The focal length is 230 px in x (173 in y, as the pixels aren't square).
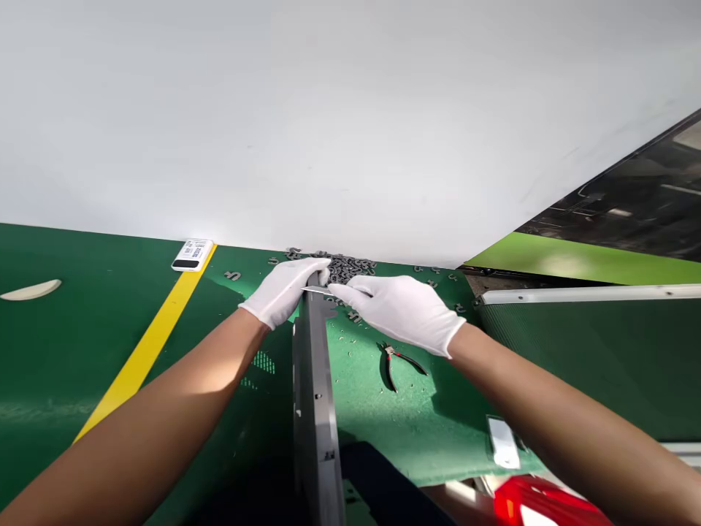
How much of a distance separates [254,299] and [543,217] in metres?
1.66

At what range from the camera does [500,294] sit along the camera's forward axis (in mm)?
730

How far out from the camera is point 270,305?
0.27 metres

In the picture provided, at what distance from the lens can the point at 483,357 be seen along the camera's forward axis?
0.21 meters

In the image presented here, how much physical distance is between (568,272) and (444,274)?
4.120ft

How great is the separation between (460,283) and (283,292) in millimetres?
803

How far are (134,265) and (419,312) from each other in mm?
791

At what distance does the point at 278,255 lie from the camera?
0.77 m

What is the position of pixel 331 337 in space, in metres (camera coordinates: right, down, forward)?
(-0.052, 0.268, 0.628)

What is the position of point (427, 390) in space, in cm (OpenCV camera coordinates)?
(20.1, 44.1, 60.1)

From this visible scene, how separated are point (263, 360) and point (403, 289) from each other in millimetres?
486

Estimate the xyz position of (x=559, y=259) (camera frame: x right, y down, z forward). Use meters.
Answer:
(1.289, -0.031, 1.436)

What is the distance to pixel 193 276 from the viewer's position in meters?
0.64

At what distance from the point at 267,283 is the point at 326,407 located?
18.2cm

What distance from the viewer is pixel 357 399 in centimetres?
53.8

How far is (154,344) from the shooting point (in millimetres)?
514

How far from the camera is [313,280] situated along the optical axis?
29.9cm

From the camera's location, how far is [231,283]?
66.2cm
